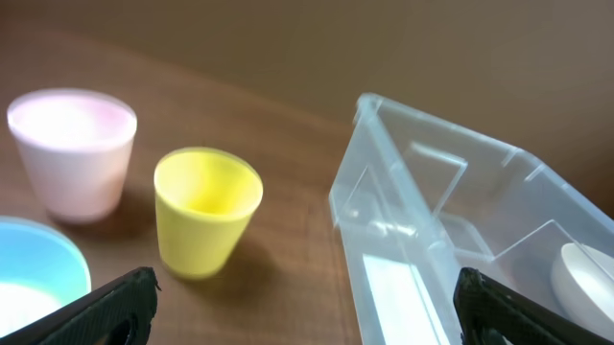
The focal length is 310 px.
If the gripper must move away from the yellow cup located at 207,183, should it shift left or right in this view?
Right

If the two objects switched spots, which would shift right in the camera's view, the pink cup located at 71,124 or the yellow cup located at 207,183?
The pink cup

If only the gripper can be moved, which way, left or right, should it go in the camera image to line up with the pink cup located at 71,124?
Left

